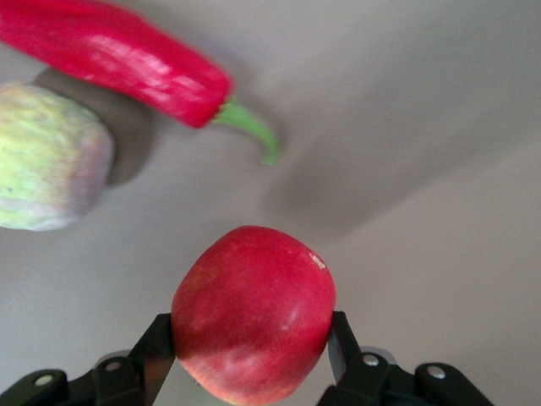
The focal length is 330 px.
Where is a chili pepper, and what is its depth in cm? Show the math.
Position in the image: (96, 41)
Endpoints: (130, 96), (160, 31)
Apparent span = √((160 − 130)² + (96 − 31)²) = 72 px
Physical span ≈ 3.6 cm
Depth = focal length × physical span / apparent span = 330 × 3.6 / 72 = 16.5 cm
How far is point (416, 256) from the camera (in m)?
0.259
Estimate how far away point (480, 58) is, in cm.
19.1
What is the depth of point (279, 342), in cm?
12.6
